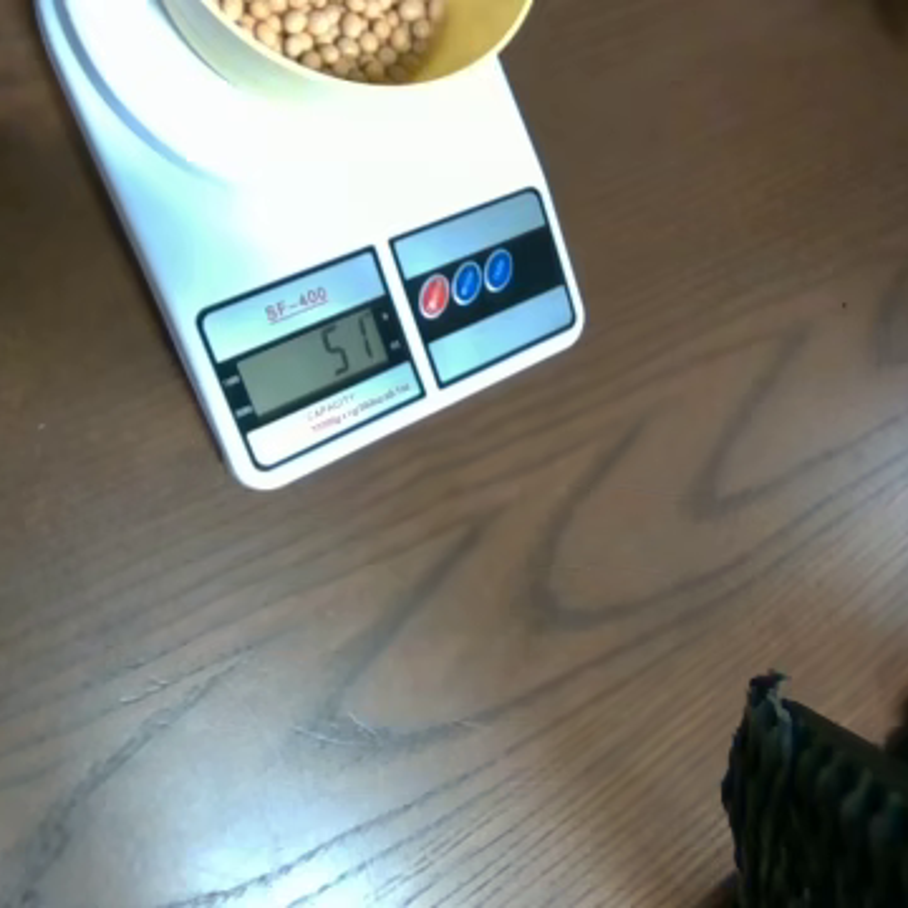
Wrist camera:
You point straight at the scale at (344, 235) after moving 4 mm left and 17 mm up.
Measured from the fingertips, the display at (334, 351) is 193 mm away.
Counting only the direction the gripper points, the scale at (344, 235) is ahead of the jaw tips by 208 mm.
